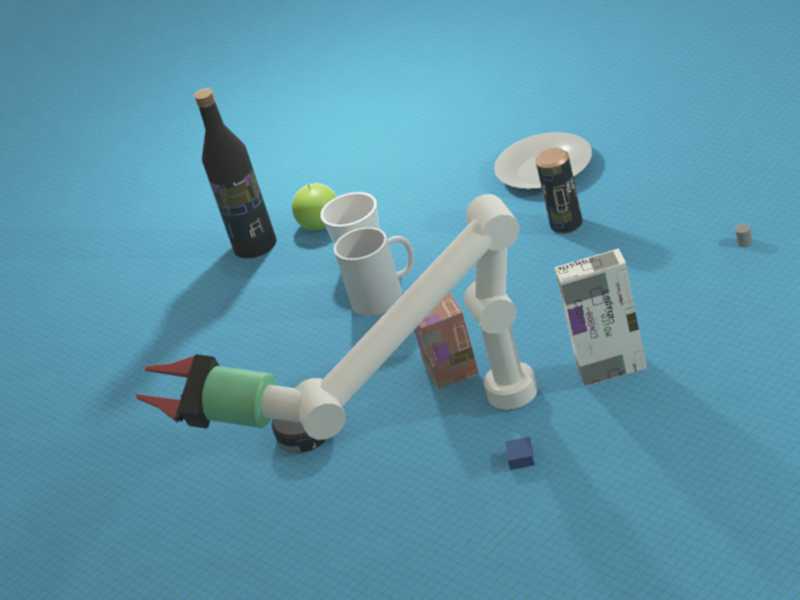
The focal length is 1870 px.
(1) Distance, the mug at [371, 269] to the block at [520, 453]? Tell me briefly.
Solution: 1.5ft or so.
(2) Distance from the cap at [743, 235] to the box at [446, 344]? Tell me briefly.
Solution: It comes to 1.6ft.
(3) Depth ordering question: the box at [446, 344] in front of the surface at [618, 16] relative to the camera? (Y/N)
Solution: Y
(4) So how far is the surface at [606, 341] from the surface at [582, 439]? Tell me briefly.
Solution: About 0.5ft.
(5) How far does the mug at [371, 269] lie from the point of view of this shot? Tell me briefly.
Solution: Roughly 9.4ft.
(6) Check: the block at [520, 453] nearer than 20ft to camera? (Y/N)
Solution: Y
